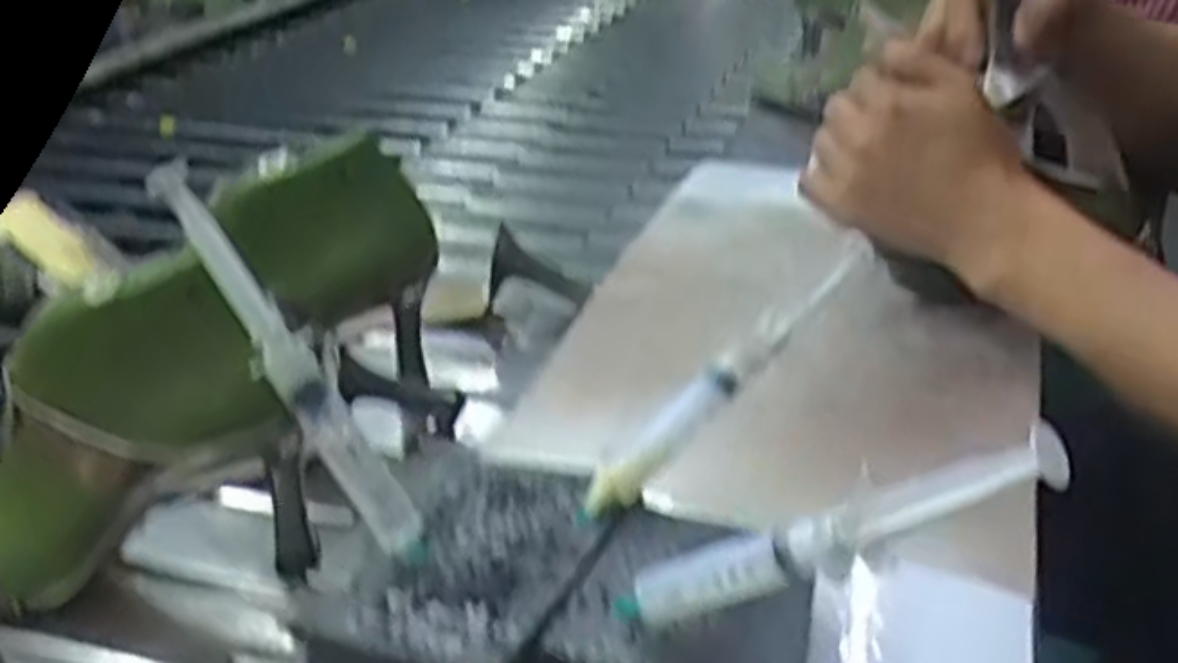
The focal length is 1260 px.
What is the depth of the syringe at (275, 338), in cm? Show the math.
Endpoints: (157, 165), (410, 550)
Physical span ≈ 16.4 cm
Apparent span = √((410 − 157)² + (550 − 165)²) = 461 px
Depth = focal length × physical span / apparent span = 1260 × 16.4 / 461 = 44.8 cm
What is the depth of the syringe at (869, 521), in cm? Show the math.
Endpoints: (621, 615), (1066, 449)
Physical span ≈ 14.3 cm
Apparent span = √((1066 − 621)² + (615 − 449)²) = 475 px
Depth = focal length × physical span / apparent span = 1260 × 14.3 / 475 = 37.9 cm
